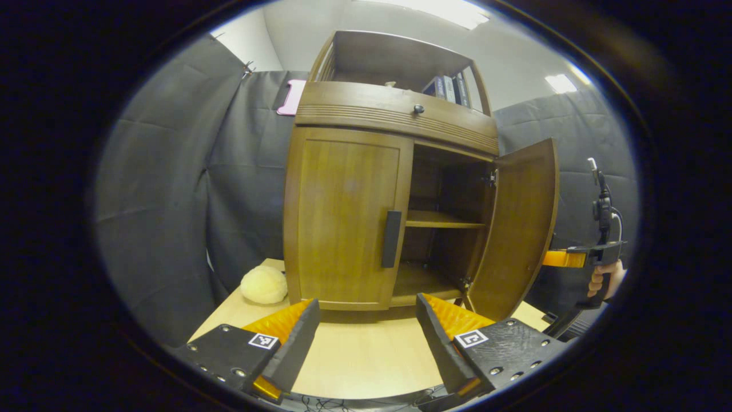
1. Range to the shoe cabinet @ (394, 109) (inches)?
The shoe cabinet @ (394, 109) sits about 16.7 in away.
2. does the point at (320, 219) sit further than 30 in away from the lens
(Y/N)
N
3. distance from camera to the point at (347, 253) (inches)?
17.9 in.
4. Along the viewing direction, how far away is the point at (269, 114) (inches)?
Depth: 35.6 in.
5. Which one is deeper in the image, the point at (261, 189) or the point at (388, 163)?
The point at (261, 189) is further.
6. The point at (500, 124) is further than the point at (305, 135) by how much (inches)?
My estimate is 22.7 in.
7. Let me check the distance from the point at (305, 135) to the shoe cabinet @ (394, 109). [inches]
Around 9.8 in, point to point.
